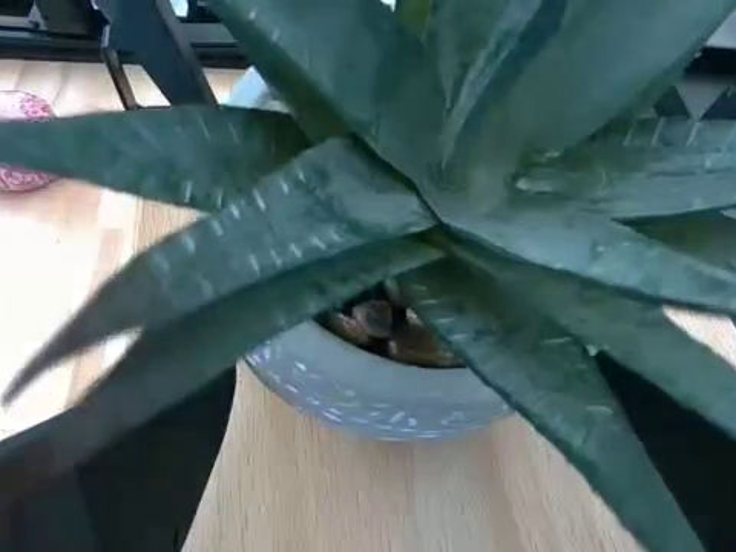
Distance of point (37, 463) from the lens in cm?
5.7 centimeters
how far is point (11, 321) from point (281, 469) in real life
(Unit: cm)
18.2 centimeters
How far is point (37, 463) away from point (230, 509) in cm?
22.2 centimeters
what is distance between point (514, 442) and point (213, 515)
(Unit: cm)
17.1 centimeters
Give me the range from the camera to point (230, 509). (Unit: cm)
25.3 centimeters
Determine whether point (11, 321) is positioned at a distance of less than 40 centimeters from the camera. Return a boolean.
true
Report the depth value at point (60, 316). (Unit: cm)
29.3 centimeters
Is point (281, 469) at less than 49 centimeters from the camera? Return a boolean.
true
